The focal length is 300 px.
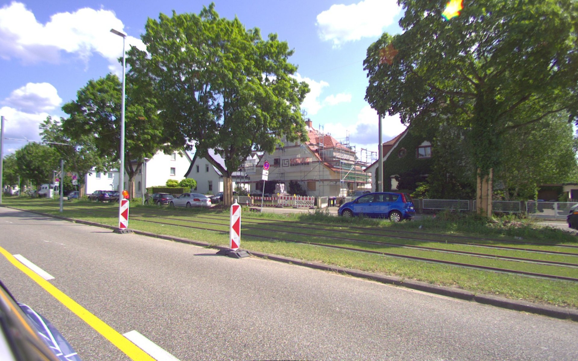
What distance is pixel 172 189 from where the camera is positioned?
42.9m

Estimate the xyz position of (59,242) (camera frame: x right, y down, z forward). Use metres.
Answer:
(-6.46, 1.75, 8.63)

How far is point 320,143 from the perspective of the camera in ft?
109

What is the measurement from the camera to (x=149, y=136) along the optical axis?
30913 millimetres

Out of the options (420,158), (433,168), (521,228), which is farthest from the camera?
(420,158)

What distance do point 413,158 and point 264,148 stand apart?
44.7ft

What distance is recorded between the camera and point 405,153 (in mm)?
28450

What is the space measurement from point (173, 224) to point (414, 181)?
67.0ft

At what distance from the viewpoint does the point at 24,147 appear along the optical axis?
199 feet

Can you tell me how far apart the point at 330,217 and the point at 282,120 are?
29.9 feet

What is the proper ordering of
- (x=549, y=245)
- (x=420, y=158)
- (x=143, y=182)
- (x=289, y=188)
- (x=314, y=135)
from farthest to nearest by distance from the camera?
(x=143, y=182) → (x=314, y=135) → (x=289, y=188) → (x=420, y=158) → (x=549, y=245)

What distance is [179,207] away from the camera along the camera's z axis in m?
27.1

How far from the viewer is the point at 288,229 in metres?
12.3

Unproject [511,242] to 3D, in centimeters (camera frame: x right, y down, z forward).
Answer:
(693, 188, 919)

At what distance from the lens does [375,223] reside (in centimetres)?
1350

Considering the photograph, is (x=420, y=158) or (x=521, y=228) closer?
(x=521, y=228)

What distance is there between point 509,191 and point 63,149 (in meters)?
54.7

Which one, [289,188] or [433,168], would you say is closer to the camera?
[433,168]

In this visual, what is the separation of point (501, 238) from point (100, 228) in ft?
49.6

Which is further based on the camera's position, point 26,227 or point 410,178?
point 410,178

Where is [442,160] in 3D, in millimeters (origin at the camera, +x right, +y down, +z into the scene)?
(11350, -1316, 21586)

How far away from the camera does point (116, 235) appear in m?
10.4

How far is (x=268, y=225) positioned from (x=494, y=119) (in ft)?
34.1
